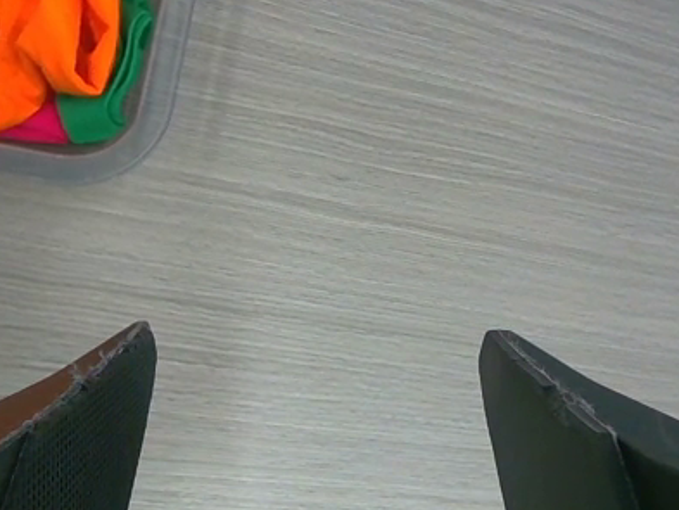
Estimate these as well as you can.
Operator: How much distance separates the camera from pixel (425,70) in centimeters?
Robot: 42.4 centimeters.
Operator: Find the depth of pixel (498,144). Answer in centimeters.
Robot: 43.0 centimeters.
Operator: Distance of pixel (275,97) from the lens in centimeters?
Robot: 39.2 centimeters.
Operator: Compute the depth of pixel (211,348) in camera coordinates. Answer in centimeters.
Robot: 35.9 centimeters.
